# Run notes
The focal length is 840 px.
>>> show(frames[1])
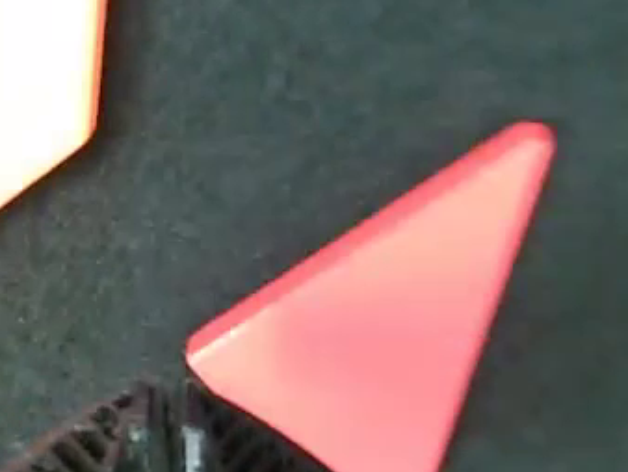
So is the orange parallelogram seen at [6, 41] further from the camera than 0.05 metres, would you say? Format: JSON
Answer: {"answer": true}
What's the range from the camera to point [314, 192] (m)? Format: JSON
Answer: {"answer_m": 0.146}
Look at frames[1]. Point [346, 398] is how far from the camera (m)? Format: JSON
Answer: {"answer_m": 0.160}
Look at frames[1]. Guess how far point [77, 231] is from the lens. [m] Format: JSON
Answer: {"answer_m": 0.145}
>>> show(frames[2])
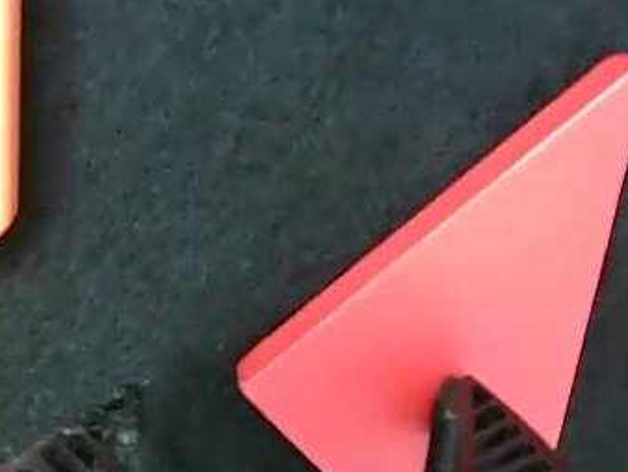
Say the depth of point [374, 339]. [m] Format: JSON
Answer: {"answer_m": 0.121}
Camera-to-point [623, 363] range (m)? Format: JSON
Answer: {"answer_m": 0.133}
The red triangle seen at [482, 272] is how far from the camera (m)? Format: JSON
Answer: {"answer_m": 0.122}
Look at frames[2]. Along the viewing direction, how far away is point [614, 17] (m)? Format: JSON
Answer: {"answer_m": 0.117}
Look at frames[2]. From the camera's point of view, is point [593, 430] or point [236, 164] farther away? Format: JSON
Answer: {"answer": "point [593, 430]"}
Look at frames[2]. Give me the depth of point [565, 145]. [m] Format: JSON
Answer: {"answer_m": 0.118}
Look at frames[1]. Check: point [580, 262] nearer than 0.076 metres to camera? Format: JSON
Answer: {"answer": false}
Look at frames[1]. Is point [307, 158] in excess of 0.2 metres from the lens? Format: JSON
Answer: {"answer": false}
